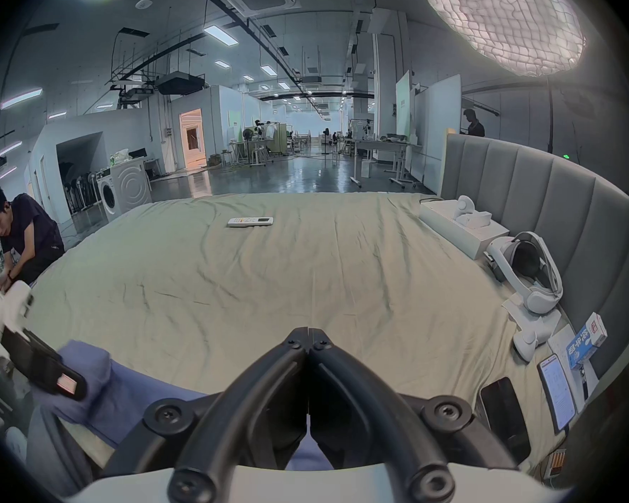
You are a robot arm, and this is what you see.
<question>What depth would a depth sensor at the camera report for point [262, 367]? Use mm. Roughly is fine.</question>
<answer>65</answer>
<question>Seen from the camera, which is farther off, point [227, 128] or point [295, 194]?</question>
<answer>point [227, 128]</answer>
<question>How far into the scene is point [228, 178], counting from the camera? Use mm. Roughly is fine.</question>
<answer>4124</answer>
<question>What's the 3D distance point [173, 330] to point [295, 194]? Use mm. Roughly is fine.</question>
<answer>818</answer>
